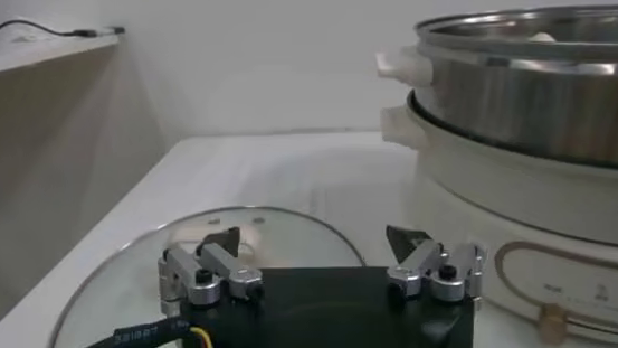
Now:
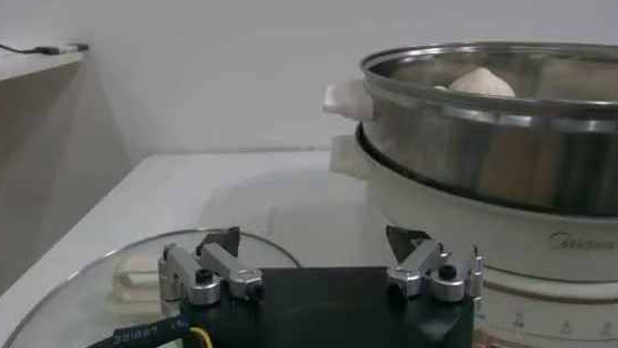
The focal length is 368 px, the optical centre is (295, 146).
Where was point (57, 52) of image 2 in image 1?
[95, 34]
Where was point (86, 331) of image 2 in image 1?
[139, 302]
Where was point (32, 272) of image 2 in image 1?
[82, 246]
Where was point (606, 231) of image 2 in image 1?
out of view
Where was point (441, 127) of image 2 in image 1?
[516, 82]
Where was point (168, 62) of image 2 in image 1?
[202, 42]
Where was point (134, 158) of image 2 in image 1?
[169, 140]
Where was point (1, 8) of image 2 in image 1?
out of view
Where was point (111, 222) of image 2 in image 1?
[153, 200]
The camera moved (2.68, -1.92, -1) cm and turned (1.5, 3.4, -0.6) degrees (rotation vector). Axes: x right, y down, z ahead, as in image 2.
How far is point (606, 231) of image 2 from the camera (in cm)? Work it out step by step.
Same point in image 1: out of view, so can't triangulate
Depth ≈ 22.4 cm
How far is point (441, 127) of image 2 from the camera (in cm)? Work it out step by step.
Same point in image 1: (516, 82)
Lens distortion: small
Without the rotation = (516, 82) rotated by (-1.5, -3.4, 0.6) degrees = (487, 96)
Parallax in x = 487 - 441 = 46 px
Pixels from centre = 487 - 295 = 192 px
Depth = (focal length · move right - pixels from centre · move ahead) / parallax = (368 · 2.68 - 192 · (-1)) / 46 = (986.24 - (-192)) / 46 = 1178.24 / 46 = 25.6 cm
